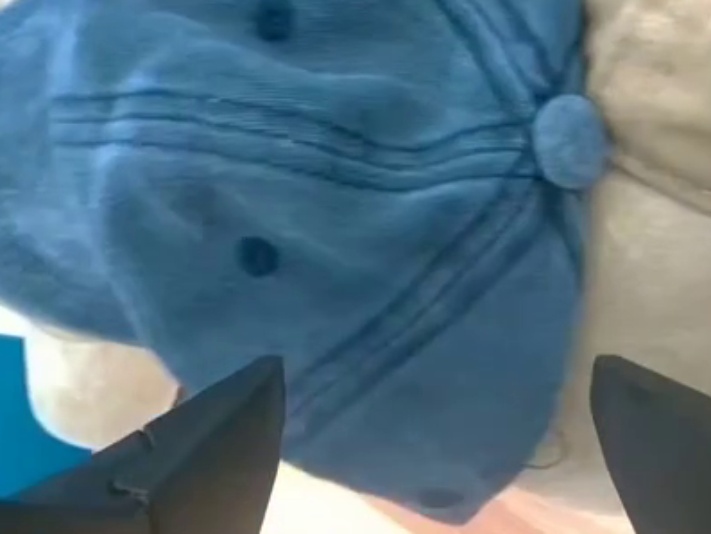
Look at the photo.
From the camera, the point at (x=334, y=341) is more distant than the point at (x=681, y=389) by 1.8 inches.
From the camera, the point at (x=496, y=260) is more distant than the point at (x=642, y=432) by 1.4 inches.
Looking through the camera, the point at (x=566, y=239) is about 4.8 inches away.
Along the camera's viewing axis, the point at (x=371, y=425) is 5.3 inches out.
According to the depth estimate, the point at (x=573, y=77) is 4.8 inches from the camera.
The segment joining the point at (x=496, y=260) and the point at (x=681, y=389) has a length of 1.8 inches.
